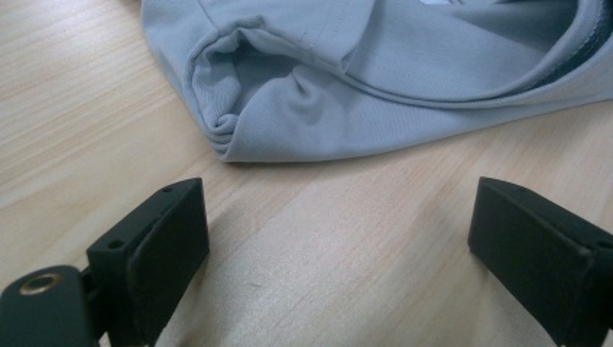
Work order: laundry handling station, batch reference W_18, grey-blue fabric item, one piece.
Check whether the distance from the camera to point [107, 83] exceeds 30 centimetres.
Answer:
No
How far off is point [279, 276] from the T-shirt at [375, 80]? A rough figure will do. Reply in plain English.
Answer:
Estimated: 8 centimetres.
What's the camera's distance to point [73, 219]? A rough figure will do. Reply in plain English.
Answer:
Somewhere near 11 centimetres.
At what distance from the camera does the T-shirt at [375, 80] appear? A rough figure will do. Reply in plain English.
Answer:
It's about 13 centimetres away.
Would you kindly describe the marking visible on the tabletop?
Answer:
The tabletop has a light wood-grain pattern of fine streaks.
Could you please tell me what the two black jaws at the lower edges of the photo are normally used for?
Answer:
They are normally used for gripping and holding objects.
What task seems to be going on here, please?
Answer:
Handling a piece of fabric
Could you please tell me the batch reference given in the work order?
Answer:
W_18
